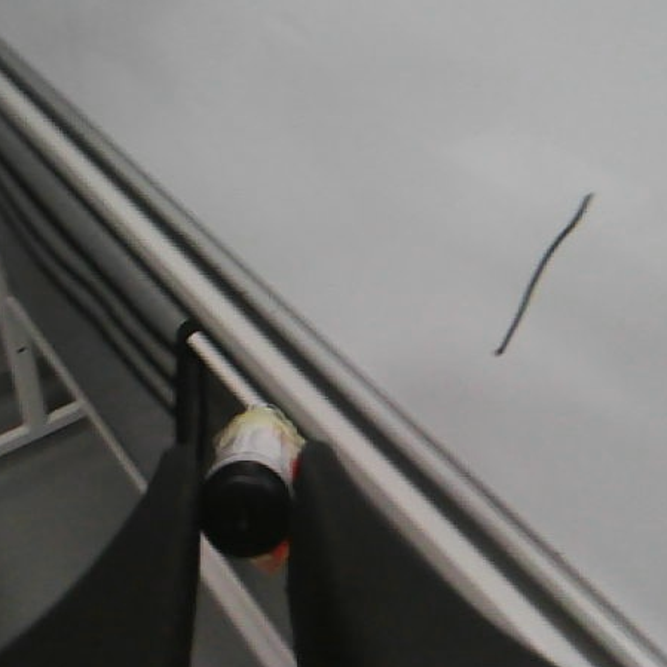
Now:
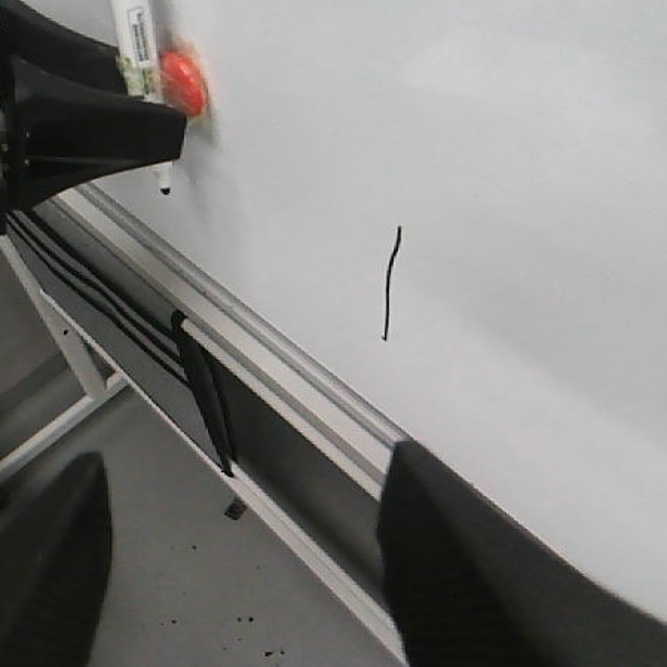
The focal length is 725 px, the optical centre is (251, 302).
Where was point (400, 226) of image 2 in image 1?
[589, 195]
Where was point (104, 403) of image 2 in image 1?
[40, 438]
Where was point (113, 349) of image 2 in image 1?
[83, 369]
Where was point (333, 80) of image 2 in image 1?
out of view
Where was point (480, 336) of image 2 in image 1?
[661, 352]
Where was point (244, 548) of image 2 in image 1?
hidden
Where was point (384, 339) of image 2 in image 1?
[498, 354]
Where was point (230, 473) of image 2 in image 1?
hidden
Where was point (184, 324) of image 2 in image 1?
[193, 338]
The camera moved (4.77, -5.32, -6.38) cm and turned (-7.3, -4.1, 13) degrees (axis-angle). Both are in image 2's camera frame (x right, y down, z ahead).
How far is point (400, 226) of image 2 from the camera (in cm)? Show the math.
In image 1: (589, 195)
Lens distortion: small
Without the rotation = (589, 195) rotated by (7.3, 4.1, -13) degrees = (621, 7)
Parallax in x = 621 - 400 = 221 px
Pixels from centre = 621 - 251 = 370 px
Depth = (focal length * move right - pixels from centre * move ahead) / parallax = (725 * 4.77 - 370 * (-6.38)) / 221 = (3458.25 - (-2360.6)) / 221 = 5818.85 / 221 = 26.3 cm
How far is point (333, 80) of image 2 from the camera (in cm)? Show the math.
In image 1: out of view, so can't triangulate
Depth by eye: about 24.3 cm
